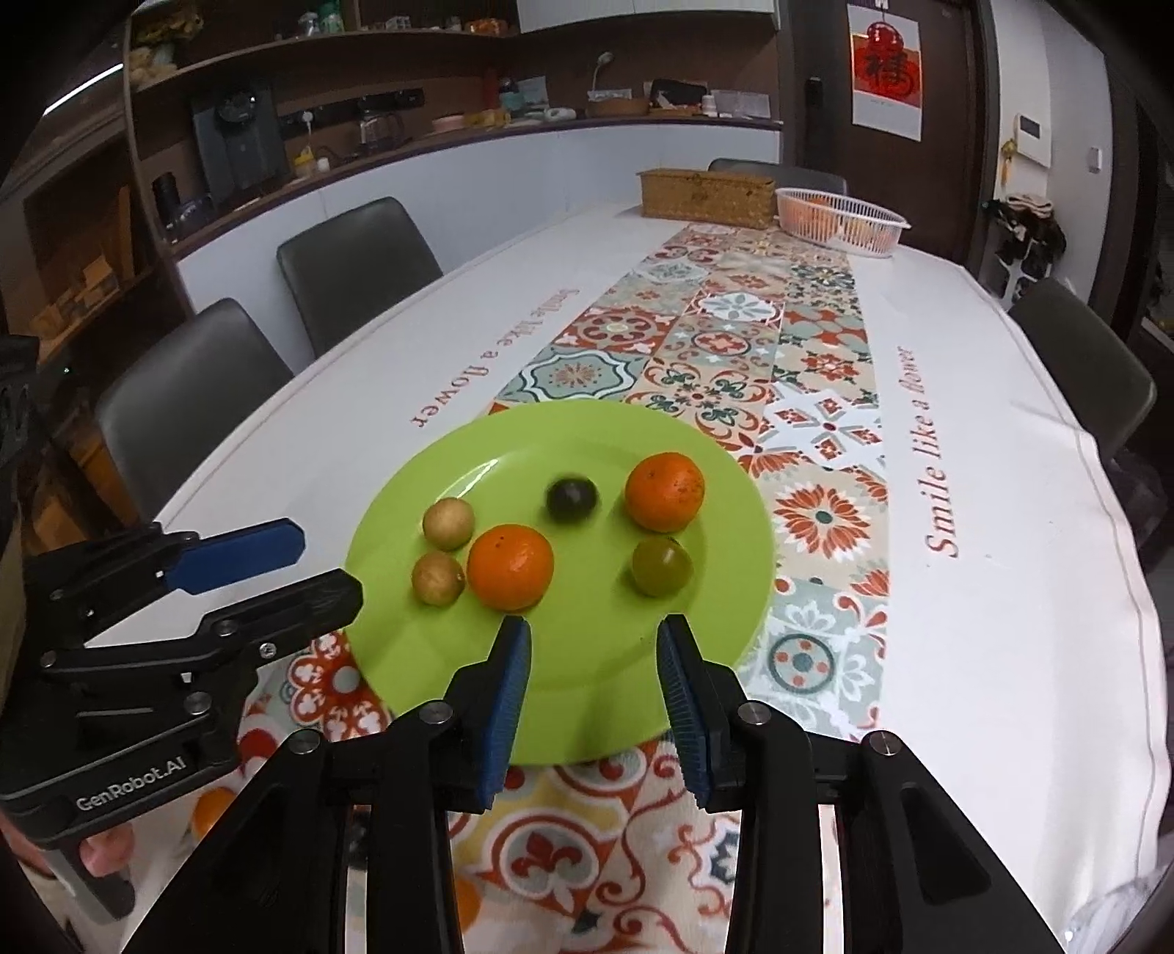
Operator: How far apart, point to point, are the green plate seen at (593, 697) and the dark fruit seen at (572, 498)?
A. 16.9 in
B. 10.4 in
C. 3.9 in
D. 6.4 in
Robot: C
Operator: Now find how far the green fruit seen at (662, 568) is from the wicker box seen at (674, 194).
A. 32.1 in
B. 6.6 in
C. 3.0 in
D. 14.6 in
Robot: A
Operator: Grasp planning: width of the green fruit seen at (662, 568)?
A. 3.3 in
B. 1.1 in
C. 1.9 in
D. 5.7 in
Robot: B
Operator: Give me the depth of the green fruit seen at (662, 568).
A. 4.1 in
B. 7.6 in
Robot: B
